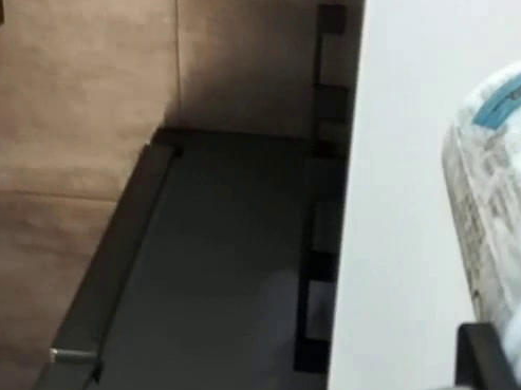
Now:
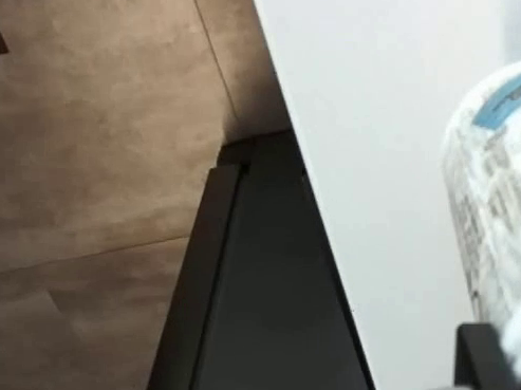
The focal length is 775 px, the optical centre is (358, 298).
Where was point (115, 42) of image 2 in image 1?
[90, 8]
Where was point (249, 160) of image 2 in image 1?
[183, 147]
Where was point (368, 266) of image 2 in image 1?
[358, 222]
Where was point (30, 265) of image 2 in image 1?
out of view
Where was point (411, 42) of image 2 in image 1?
[438, 86]
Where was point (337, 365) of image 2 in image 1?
[248, 326]
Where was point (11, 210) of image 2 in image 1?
out of view
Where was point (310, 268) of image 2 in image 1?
[232, 248]
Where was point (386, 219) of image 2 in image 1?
[382, 193]
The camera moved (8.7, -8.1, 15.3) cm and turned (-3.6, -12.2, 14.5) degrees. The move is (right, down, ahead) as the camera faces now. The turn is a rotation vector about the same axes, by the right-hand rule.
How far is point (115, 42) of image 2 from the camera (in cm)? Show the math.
Match in image 1: (90, 8)
Lens distortion: small
Corrected for the turn = (90, 8) rotated by (3.6, 12.2, -14.5) degrees = (193, 24)
Disparity in x = 193 − 115 = 78 px
Pixels from centre = 193 − 358 = -165 px
Depth = (focal length × move right − pixels from centre × move ahead) ÷ disparity = (775 × 8.7 − (-165) × 15.3) ÷ 78 = (6742.5 − (-2524.5)) ÷ 78 = 9267 ÷ 78 = 118.8 cm
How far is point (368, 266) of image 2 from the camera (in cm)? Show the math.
Match in image 1: (358, 222)
Lens distortion: small
Corrected for the turn = (358, 222) rotated by (3.6, 12.2, -14.5) degrees = (498, 152)
Disparity in x = 498 − 368 = 130 px
Pixels from centre = 498 − 358 = 140 px
Depth = (focal length × move right − pixels from centre × move ahead) ÷ disparity = (775 × 8.7 − 140 × 15.3) ÷ 130 = (6742.5 − 2142) ÷ 130 = 4600.5 ÷ 130 = 35.4 cm
